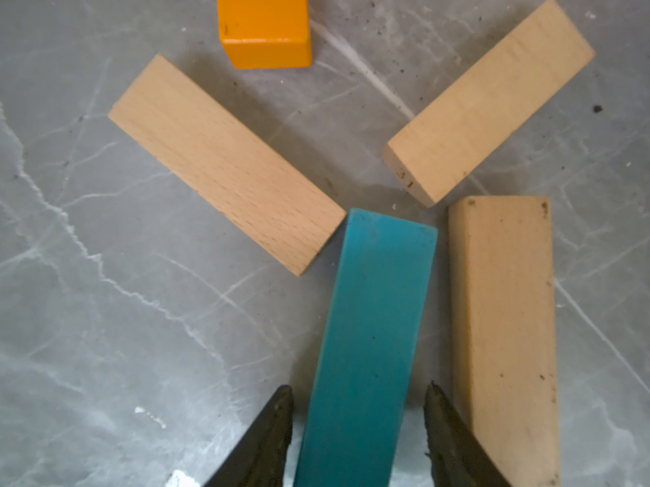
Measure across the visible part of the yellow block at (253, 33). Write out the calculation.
Physical span ~ 2.9 cm
Opposite edges: (219, 34), (309, 32)
Span in pixels = sqrt((309 - 219)**2 + (34 - 32)**2) = 90 px
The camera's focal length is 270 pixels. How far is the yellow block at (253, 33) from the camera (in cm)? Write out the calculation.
Depth = focal length * physical span / span in pixels = 270 * 2.9 / 90 = 8.7 cm
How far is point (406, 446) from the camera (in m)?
0.10
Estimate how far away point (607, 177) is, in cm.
10.8
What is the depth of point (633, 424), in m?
0.11
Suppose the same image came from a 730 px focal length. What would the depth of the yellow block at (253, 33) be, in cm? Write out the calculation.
Depth = focal length * physical span / span in pixels = 730 * 2.9 / 90 = 23.5 cm
